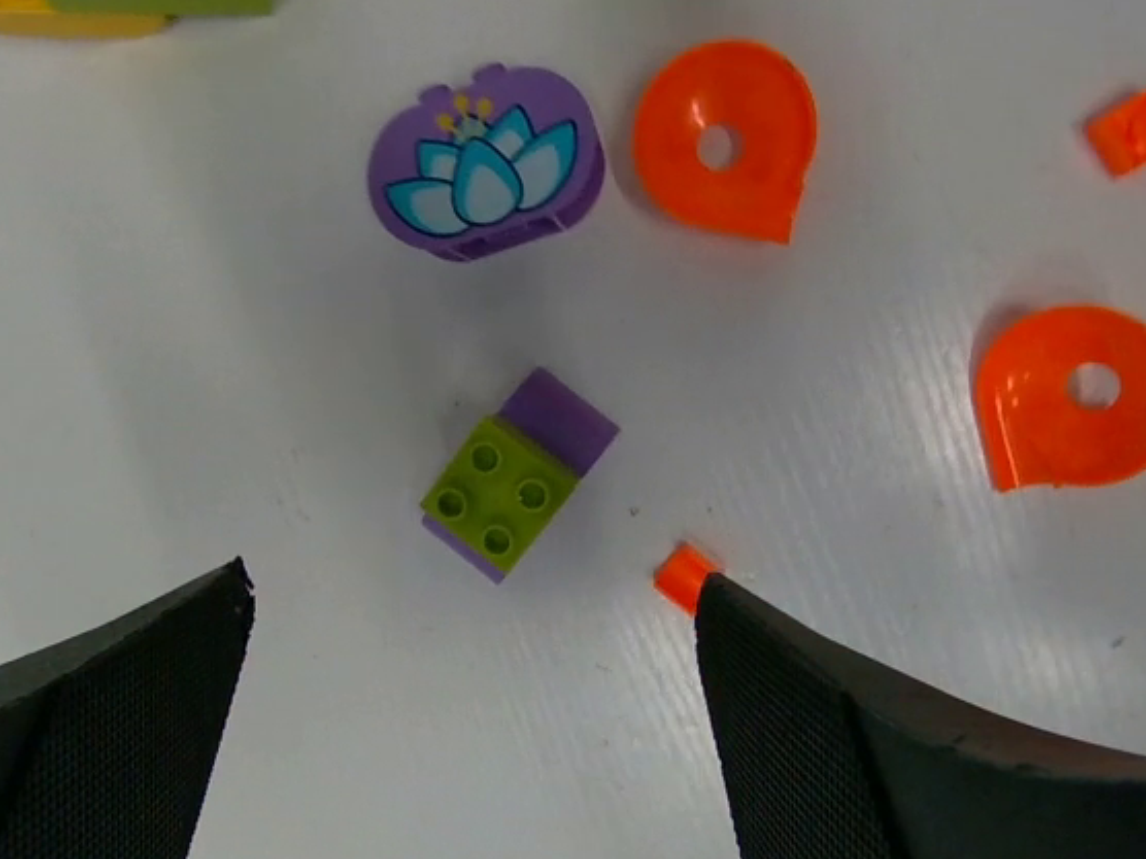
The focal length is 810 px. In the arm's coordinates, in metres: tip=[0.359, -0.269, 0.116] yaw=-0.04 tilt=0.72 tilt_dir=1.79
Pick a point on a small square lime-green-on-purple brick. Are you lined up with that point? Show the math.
Small square lime-green-on-purple brick: at (518, 474)
Where the gripper would land if it went straight down: (543, 506)
Gap right in the image ≈ -0.007 m
Gap up in the image ≈ 0.009 m
Image right, in the arm's axes = (cos(yaw), sin(yaw)) = (cos(-0.04), sin(-0.04)) = (0.999, -0.040)
Image up, in the arm's axes = (-sin(yaw), cos(yaw)) = (0.040, 0.999)
Move = gap right × image right + gap up × image up = -0.007 × (0.999, -0.040) + 0.009 × (0.040, 0.999) = (-0.007, 0.009) m
Target = tip + move = (0.359, -0.269) + (-0.007, 0.009) = (0.352, -0.260) m
Distance to move = √((-0.007)² + 0.009²) = 0.011 m
Lined up (within 0.02 m)? 0.011 < 0.02, so yes
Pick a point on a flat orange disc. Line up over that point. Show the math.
Flat orange disc: at (728, 139)
Where the gripper would land if it went straight down: (543, 506)
Gap right in the image ≈ 0.045 m
Gap up in the image ≈ 0.099 m
Image right, in the arm's axes = (cos(yaw), sin(yaw)) = (cos(-0.04), sin(-0.04)) = (0.999, -0.040)
Image up, in the arm's axes = (-sin(yaw), cos(yaw)) = (0.040, 0.999)
Move = gap right × image right + gap up × image up = 0.045 × (0.999, -0.040) + 0.099 × (0.040, 0.999) = (0.049, 0.097) m
Target = tip + move = (0.359, -0.269) + (0.049, 0.097) = (0.408, -0.172) m
Distance to move = √(0.049² + 0.097²) = 0.109 m
Already lined up (within 0.02 m)? 0.109 ≥ 0.02, so no
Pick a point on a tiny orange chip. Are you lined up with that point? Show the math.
Tiny orange chip: at (683, 577)
Where the gripper would land if it went straight down: (543, 506)
Gap right in the image ≈ 0.039 m
Gap up in the image ≈ -0.024 m
Image right, in the arm's axes = (cos(yaw), sin(yaw)) = (cos(-0.04), sin(-0.04)) = (0.999, -0.040)
Image up, in the arm's axes = (-sin(yaw), cos(yaw)) = (0.040, 0.999)
Move = gap right × image right + gap up × image up = 0.039 × (0.999, -0.040) + (-0.024) × (0.040, 0.999) = (0.038, -0.026) m
Target = tip + move = (0.359, -0.269) + (0.038, -0.026) = (0.397, -0.295) m
Distance to move = √(0.038² + (-0.026)²) = 0.046 m
Lined up (within 0.02 m)? 0.046 ≥ 0.02, so no
